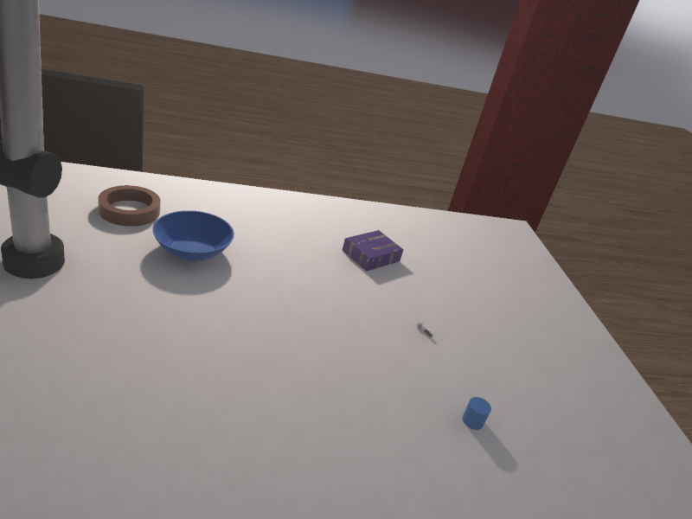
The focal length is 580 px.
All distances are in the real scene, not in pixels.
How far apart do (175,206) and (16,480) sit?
586mm

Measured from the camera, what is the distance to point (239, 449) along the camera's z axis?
0.656 metres

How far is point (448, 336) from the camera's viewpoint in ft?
2.988

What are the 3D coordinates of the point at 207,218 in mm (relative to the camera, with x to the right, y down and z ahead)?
(-240, -71, 994)

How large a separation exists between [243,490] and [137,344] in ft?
0.843

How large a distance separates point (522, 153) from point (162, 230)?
1520mm

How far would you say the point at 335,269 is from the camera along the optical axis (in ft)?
3.283

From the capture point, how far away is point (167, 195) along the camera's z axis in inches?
43.00

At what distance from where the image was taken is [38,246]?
813 millimetres

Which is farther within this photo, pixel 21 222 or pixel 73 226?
pixel 73 226

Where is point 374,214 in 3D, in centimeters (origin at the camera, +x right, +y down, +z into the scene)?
(5.9, -9.5, 120.2)

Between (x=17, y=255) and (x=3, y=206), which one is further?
(x=3, y=206)

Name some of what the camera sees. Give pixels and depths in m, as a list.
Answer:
- cylinder (477, 413): 0.742 m
- box (372, 250): 1.025 m
- bowl (193, 234): 0.987 m

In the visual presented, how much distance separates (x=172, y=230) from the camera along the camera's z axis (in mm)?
970

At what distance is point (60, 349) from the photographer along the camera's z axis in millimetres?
724

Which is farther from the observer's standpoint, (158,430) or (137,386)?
(137,386)

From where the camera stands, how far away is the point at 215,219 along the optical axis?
991mm

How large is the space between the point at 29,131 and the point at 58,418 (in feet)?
1.169
